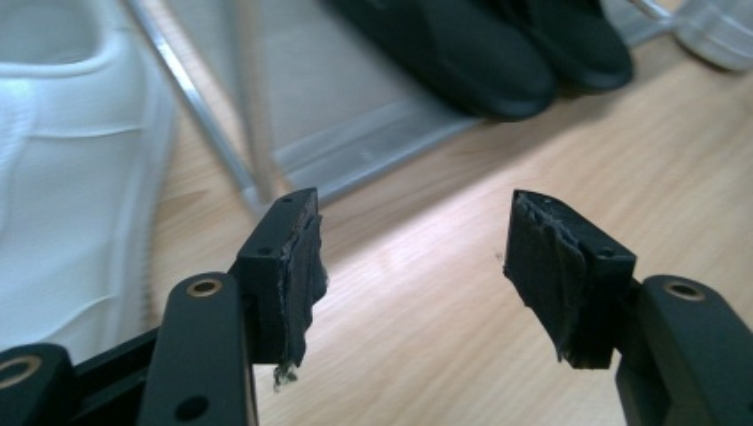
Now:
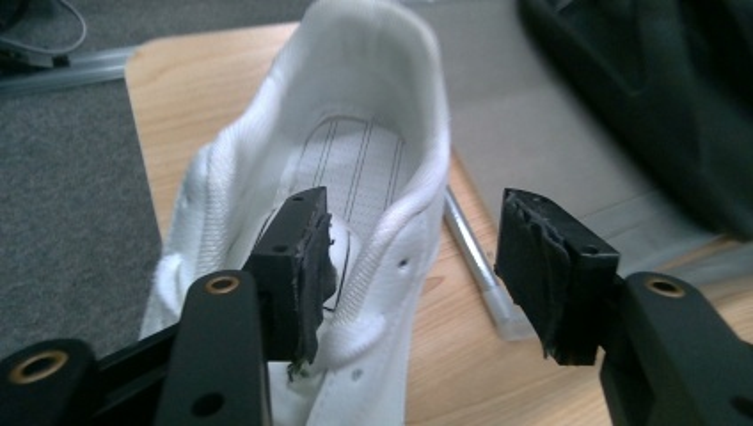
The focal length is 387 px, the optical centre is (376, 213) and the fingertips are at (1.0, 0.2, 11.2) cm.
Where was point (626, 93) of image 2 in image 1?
[375, 7]
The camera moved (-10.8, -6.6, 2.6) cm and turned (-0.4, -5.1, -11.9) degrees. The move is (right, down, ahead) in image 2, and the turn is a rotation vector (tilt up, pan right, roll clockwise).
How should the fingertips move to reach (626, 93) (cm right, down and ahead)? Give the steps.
Match in image 1: (375, 7)
Lens distortion: small
Corrected for the turn = (375, 7) rotated by (0.4, 5.1, 11.9) degrees = (453, 10)
Parallax in x = 453 - 626 = -173 px
Pixels from centre = 453 - 376 = 77 px
Depth = (focal length × move right - pixels from centre × move ahead) / parallax = (387 × (-10.8) - 77 × 2.6) / (-173) = (-4179.6 - 200.2) / (-173) = -4379.8 / (-173) = 25.3 cm
Right of the camera ≈ 16.5 cm
Down from the camera ≈ -8.0 cm
Offset = (right, down, depth) - fingertips = (16.5, -8.0, 25.3) - (1.0, 0.2, 11.2) = (15.5, -8.2, 14.1) cm
Between the fingers? no
